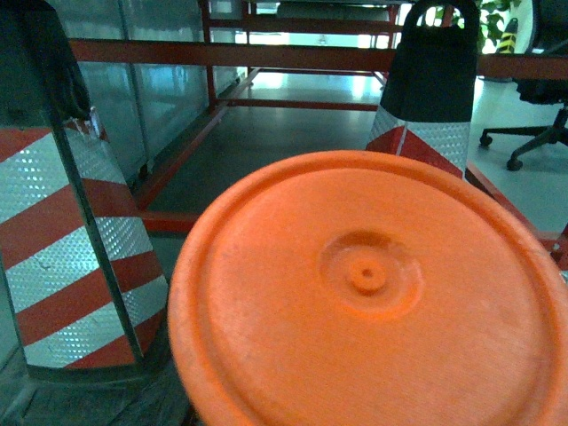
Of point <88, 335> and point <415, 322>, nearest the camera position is point <415, 322>.
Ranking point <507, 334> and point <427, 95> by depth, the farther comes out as point <427, 95>.
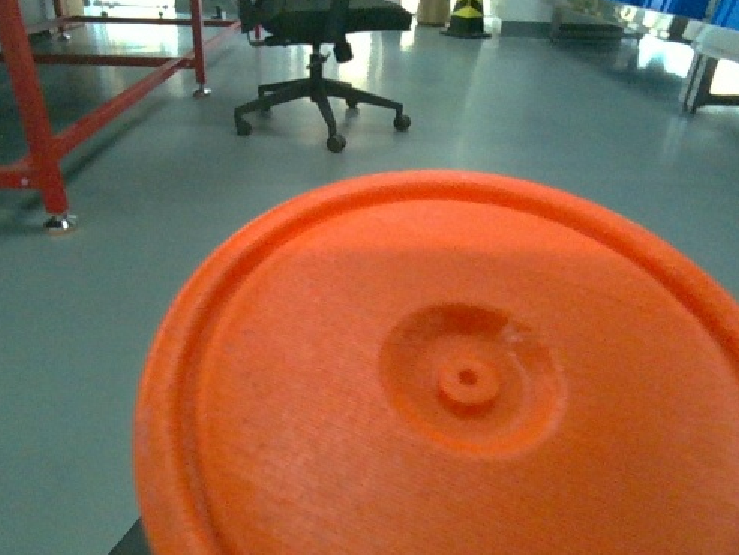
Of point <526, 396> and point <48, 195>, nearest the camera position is point <526, 396>.
